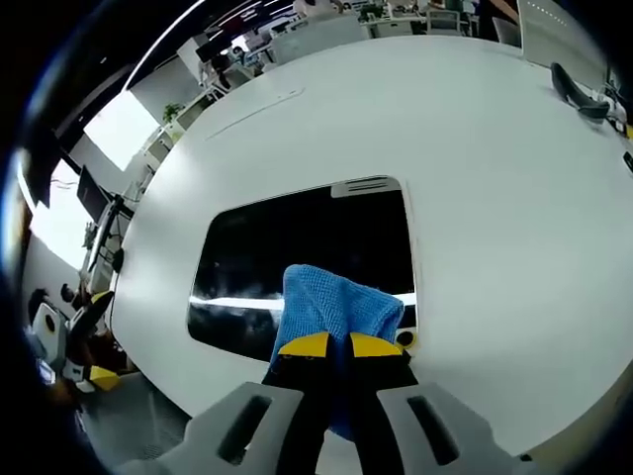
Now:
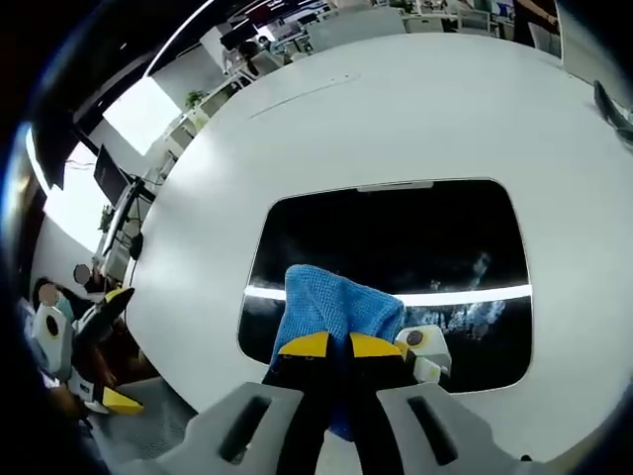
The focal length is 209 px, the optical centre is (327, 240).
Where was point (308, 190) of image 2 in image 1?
[246, 202]
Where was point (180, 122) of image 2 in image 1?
[158, 136]
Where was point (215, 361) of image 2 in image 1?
[181, 347]
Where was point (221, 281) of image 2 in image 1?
[184, 281]
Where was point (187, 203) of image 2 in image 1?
[161, 218]
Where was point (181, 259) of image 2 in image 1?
[157, 267]
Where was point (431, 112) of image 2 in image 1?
[357, 119]
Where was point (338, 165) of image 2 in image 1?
[270, 179]
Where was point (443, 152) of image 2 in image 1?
[356, 156]
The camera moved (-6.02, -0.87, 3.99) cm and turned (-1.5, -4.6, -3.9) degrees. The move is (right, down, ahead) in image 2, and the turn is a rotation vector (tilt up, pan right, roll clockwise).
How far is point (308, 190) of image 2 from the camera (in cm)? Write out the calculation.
Same point in image 1: (246, 202)
Lens distortion: too large to triangulate
Depth by eye ≈ 21.7 cm
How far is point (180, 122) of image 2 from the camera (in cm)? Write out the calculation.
Same point in image 1: (158, 136)
Lens distortion: too large to triangulate
Depth by eye ≈ 318.7 cm
